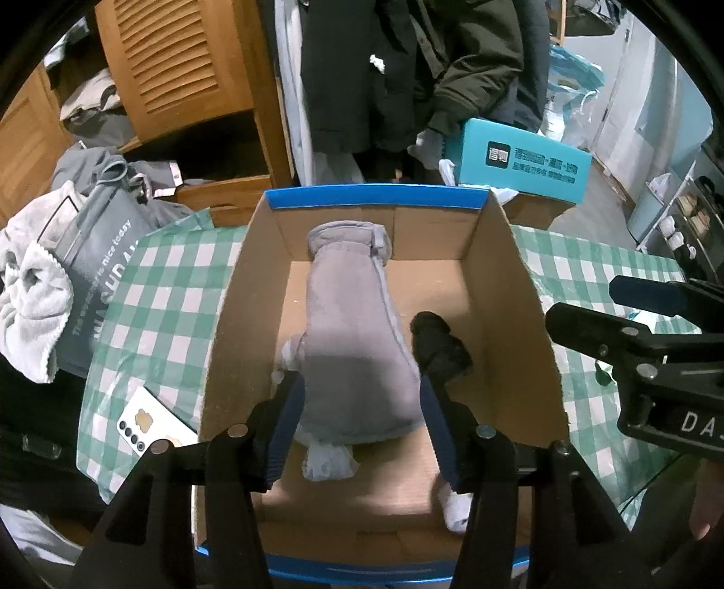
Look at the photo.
Operator: How far off is the spot at pixel (292, 74) from whoever took this picture? Reply in plain English.
Robot: That's 410 mm.
Operator: Is the point at (352, 327) nearer to the point the photo was taken from than the spot at pixel (548, 239)?
Robot: yes
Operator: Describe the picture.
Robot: A black gripper is held over an open cardboard box containing a soft grey item and a few smaller things, on a table with a green-and-white checked cloth in a cluttered room.
Operator: In this picture, how far from the camera is the spot at pixel (237, 201)? Reply in plain English.
Robot: The camera is 734 mm from the spot at pixel (237, 201).
Operator: Which is at less depth: the spot at pixel (534, 167) or the spot at pixel (519, 395)? Reply in plain English.
Robot: The spot at pixel (519, 395) is closer to the camera.
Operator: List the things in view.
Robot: cardboard box, soft grey item, small black item, phone, checked cloth, teal box, hanging clothes, grey bag, wooden cabinet, shoes, black gripper
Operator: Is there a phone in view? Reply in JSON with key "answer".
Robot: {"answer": "yes"}
